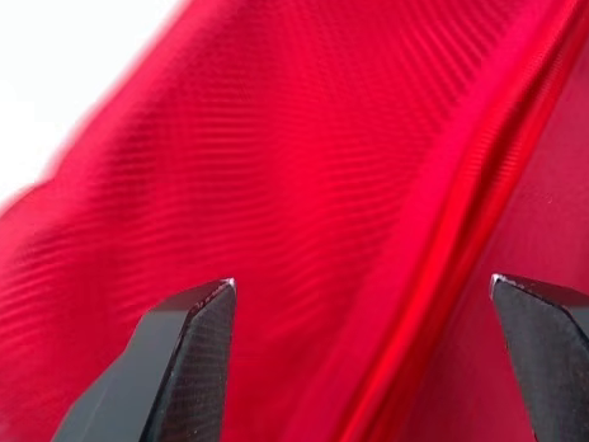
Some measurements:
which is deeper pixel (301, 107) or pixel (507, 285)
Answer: Pixel (301, 107)
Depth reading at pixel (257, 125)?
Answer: 15.9 cm
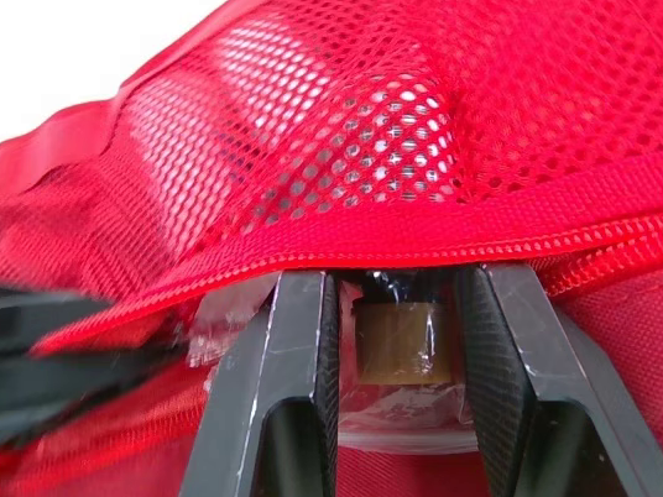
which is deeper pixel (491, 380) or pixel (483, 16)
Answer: Pixel (483, 16)
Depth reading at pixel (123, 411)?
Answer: 12.2 cm
